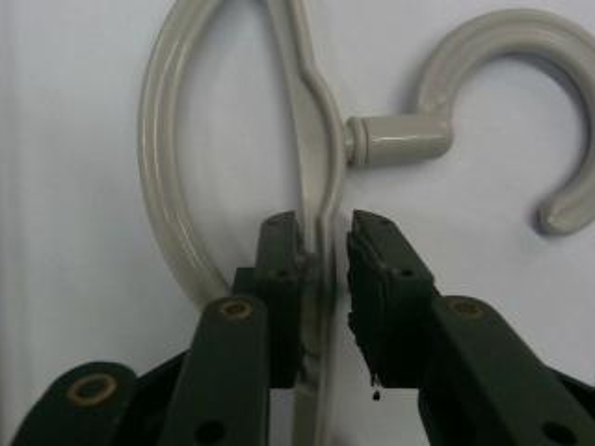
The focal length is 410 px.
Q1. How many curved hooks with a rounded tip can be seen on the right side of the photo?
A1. Just one.

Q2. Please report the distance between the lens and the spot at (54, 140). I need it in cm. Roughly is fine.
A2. 11 cm

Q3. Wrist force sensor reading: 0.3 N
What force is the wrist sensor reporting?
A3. 0.3 N

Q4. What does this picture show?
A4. A dark two-fingered gripper is positioned around part of a beige plastic hanger with a hook, lying on a plain white surface.

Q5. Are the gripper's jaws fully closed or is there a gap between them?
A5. There is a gap between the jaws, so they are not fully closed.

